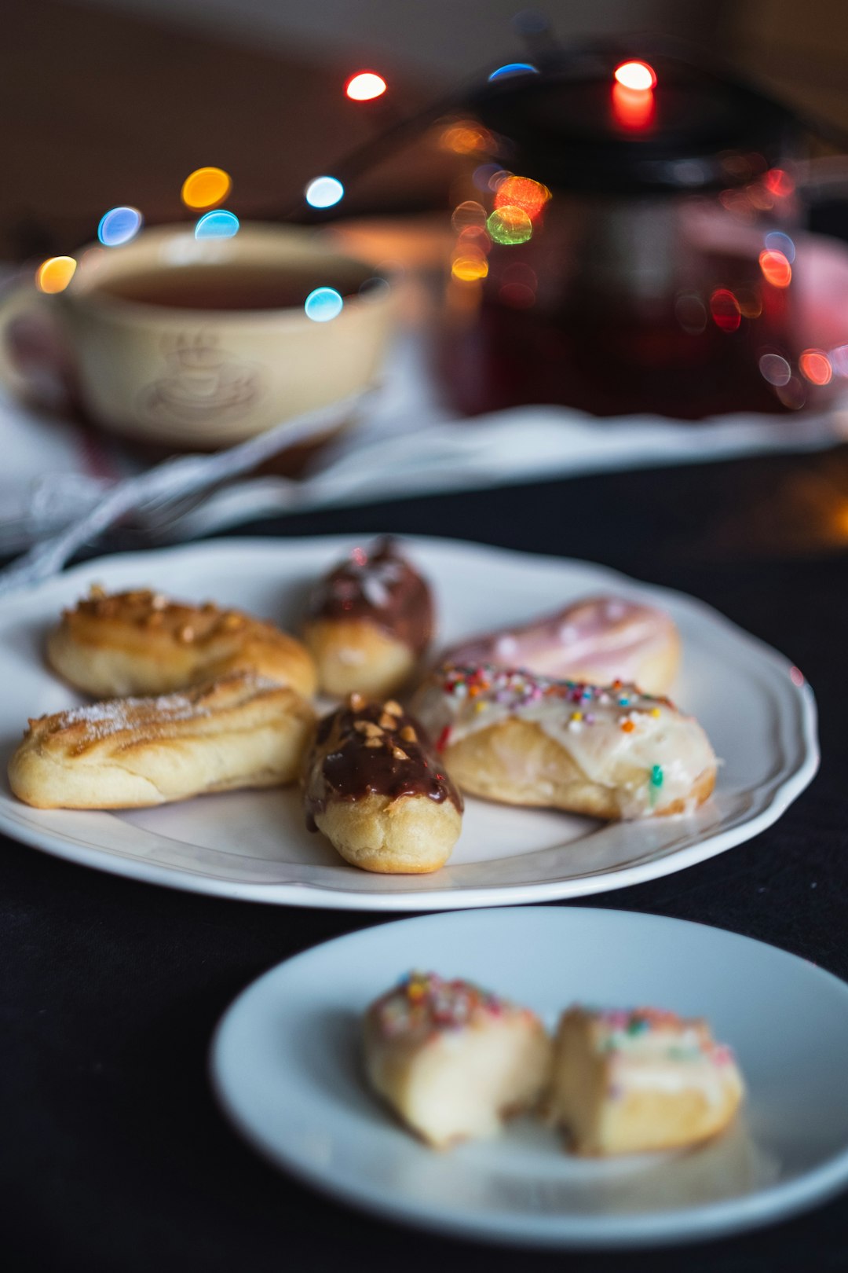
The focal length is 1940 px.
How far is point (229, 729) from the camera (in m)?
0.534
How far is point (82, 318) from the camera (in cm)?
71.4
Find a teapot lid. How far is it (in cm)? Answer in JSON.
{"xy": [632, 122], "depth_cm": 74.3}
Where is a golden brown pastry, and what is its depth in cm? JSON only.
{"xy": [164, 746], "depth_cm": 52.4}
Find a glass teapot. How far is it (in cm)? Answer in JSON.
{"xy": [623, 240], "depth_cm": 77.2}
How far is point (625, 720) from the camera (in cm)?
53.6
